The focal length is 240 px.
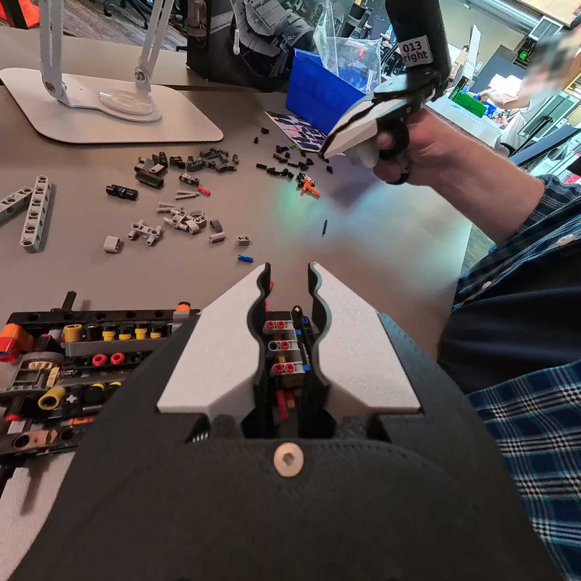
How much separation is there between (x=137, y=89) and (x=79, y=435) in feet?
1.569

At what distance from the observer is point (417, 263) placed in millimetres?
370

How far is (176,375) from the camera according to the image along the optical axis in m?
0.071

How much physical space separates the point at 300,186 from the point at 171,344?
13.98 inches

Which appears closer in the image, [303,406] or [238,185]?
[303,406]

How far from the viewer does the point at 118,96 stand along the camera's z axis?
332mm

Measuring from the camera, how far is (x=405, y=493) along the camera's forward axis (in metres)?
0.045

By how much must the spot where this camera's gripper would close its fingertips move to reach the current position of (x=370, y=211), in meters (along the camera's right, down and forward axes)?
(0.136, -0.120, 0.265)

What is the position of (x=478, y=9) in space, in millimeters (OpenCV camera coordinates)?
(3411, -5099, 4428)

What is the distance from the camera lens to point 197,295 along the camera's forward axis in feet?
0.694

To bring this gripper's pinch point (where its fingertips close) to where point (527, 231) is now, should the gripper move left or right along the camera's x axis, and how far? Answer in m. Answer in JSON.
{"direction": "right", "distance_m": 0.304}

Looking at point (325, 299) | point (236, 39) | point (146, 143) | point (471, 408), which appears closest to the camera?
point (471, 408)

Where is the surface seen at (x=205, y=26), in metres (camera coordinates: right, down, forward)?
(-0.159, -0.493, 0.455)

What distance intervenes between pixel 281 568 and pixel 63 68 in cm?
58.0

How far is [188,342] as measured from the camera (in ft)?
0.267

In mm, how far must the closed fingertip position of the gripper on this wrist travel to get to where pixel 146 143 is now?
301

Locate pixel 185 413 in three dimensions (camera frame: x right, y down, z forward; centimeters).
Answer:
(-2.6, 3.1, 6.2)

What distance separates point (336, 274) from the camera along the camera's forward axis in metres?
0.290

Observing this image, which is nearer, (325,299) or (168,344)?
(168,344)

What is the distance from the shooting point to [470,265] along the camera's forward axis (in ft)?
1.544

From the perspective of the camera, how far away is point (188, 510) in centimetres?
4.3

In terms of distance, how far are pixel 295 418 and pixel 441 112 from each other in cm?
183.5

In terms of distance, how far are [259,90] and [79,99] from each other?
0.427 m

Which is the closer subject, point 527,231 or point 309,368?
point 309,368

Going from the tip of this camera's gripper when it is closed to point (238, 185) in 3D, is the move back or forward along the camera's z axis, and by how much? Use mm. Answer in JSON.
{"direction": "forward", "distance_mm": 178}

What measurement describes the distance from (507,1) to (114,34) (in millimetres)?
6218

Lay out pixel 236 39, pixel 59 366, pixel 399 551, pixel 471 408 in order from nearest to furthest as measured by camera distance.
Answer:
pixel 399 551 → pixel 471 408 → pixel 59 366 → pixel 236 39
